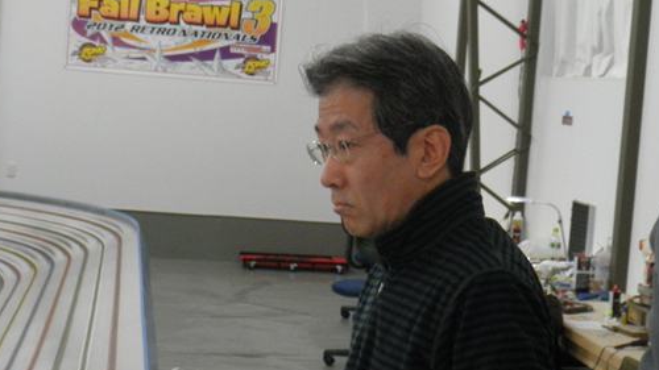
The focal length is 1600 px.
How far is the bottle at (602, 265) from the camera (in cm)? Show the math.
Edge pixels: (601, 247), (601, 291)
True size ≈ 19.4 cm
Size in the image = 291 - 247 = 44 px
Distance from the camera = focal length * true size / size in the image = 1600 * 19.4 / 44 = 705.5 cm
